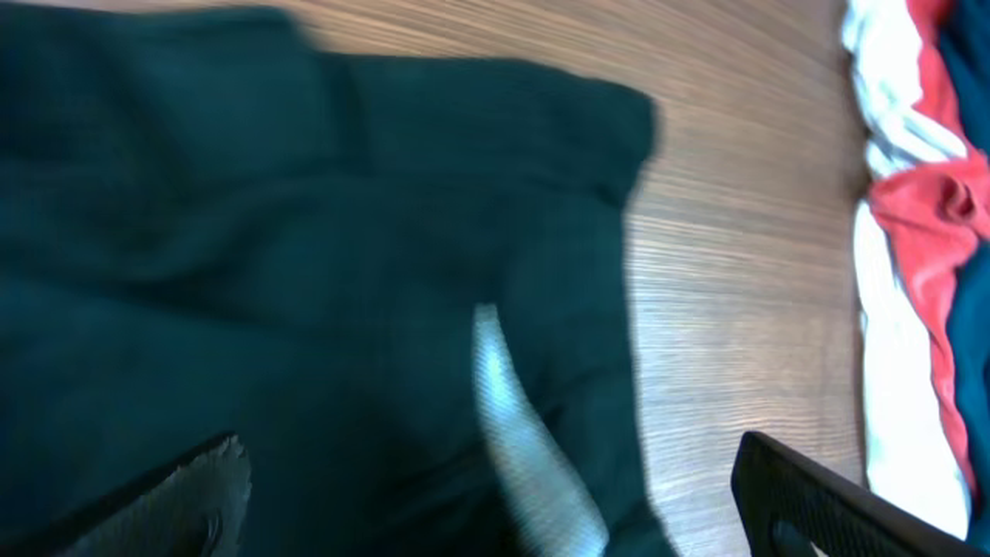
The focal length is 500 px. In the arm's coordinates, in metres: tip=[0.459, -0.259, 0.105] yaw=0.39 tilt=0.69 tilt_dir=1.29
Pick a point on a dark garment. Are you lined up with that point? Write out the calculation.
Dark garment: at (276, 200)
Going straight down, the gripper lands at: (361, 381)
Gap right in the image: about -0.033 m
Gap up in the image: about 0.068 m
Image right, in the arm's axes = (cos(yaw), sin(yaw)) = (cos(0.39), sin(0.39)) = (0.925, 0.380)
Image up, in the arm's axes = (-sin(yaw), cos(yaw)) = (-0.380, 0.925)
Move = gap right * image right + gap up * image up = -0.033 * (0.925, 0.380) + 0.068 * (-0.380, 0.925) = (-0.056, 0.050) m
Goal = tip + move = (0.459, -0.259) + (-0.056, 0.050) = (0.403, -0.209) m
Length of the move = sqrt((-0.056)^2 + 0.050^2) = 0.075 m
Lined up (within 0.02 m)? 0.075 >= 0.02, so no
